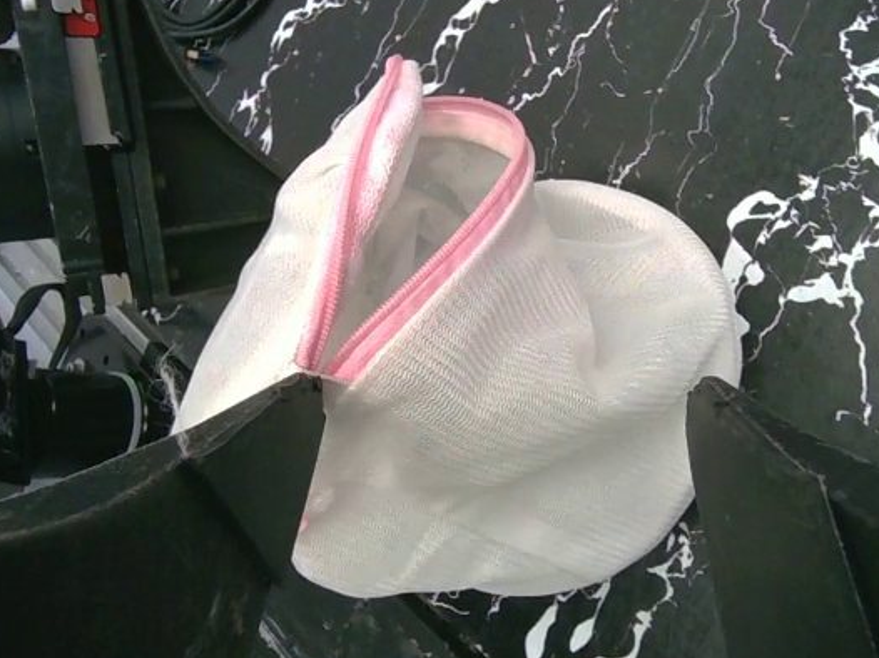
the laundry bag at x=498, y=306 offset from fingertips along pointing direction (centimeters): 1.9
